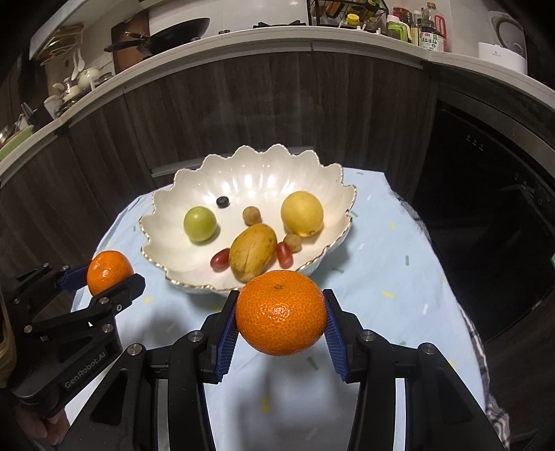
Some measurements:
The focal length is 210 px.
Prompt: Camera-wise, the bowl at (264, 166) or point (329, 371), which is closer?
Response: point (329, 371)

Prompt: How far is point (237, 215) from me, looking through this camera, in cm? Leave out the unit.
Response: 32

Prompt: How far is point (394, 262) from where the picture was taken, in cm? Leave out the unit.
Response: 24

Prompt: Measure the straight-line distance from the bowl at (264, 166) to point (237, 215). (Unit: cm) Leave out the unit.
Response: 10

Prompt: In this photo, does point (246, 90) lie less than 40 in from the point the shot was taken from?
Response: Yes.

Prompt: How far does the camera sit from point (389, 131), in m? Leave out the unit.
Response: 0.56

